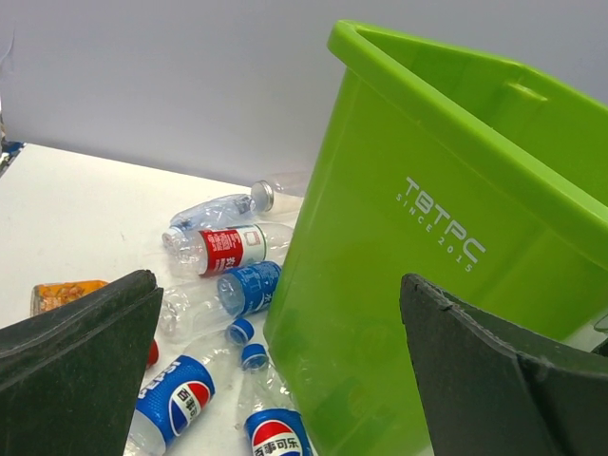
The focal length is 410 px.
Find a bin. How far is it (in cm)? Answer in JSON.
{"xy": [493, 187], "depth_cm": 22.7}
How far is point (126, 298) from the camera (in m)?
0.120
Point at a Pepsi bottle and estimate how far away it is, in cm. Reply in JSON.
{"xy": [174, 398], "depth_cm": 38.9}
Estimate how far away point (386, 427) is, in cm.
34.8
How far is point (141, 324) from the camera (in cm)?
13.0
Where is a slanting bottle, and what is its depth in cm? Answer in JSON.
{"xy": [205, 303], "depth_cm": 53.5}
